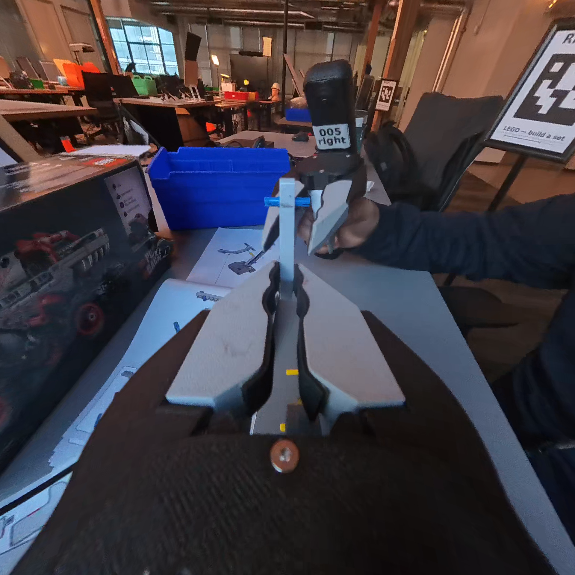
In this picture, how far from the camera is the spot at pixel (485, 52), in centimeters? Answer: approximately 371.4 cm
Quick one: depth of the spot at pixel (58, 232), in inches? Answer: approximately 7.1 in
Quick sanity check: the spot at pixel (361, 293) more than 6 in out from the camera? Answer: yes
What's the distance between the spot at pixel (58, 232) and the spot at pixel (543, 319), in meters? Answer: approximately 2.060 m
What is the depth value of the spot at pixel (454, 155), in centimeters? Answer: approximately 101.2 cm
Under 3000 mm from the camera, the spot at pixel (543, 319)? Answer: yes
